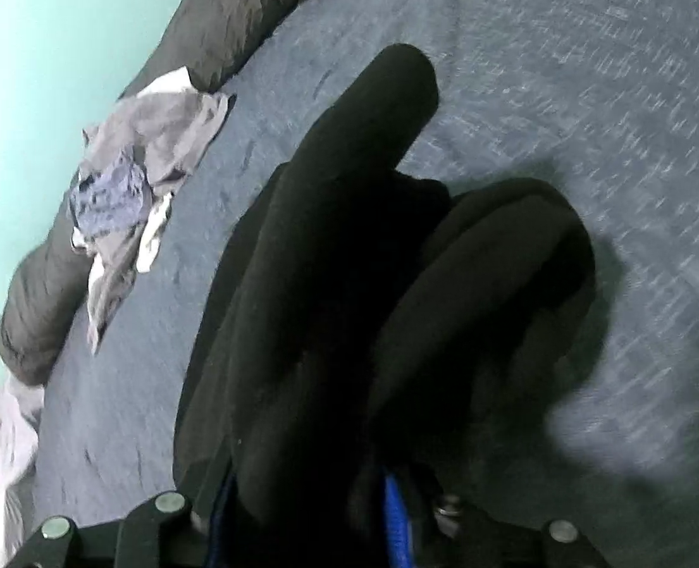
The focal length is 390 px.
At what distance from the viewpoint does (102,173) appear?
2.251 feet

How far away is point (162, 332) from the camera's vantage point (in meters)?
0.454

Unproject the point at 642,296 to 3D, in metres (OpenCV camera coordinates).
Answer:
(0.129, 0.000, 0.136)

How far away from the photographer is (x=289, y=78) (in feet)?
1.706

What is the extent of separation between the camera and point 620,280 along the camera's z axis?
0.483 feet

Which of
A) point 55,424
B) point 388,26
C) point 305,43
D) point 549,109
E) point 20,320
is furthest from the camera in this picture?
point 20,320

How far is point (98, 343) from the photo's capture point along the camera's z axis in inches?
26.54

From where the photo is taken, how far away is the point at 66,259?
0.833m

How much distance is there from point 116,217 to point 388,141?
79.5cm

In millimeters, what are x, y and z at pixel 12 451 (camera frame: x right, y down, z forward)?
(-1180, 552, 891)

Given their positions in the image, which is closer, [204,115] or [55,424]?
[204,115]

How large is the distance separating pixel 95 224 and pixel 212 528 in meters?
0.858

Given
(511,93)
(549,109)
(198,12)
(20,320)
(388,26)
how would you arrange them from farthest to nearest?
(20,320) → (198,12) → (388,26) → (511,93) → (549,109)

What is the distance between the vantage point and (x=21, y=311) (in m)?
0.878

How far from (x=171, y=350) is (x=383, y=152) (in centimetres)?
40.4

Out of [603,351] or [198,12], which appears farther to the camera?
[198,12]

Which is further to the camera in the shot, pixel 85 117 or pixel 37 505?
pixel 85 117

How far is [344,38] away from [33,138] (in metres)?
1.037

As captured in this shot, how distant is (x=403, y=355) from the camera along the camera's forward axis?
95 millimetres

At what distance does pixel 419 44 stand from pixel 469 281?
335 mm

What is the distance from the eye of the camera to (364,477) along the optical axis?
91 mm

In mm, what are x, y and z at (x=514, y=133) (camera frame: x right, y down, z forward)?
(106, -98, 221)

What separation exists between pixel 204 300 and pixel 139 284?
0.942 ft
